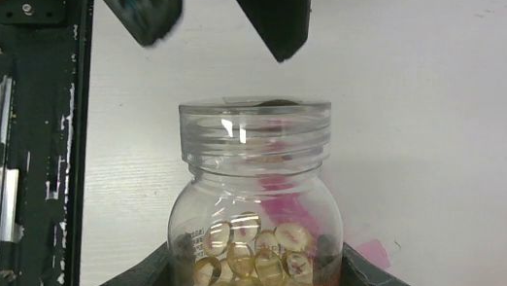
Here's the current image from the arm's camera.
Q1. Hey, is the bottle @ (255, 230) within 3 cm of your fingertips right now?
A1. no

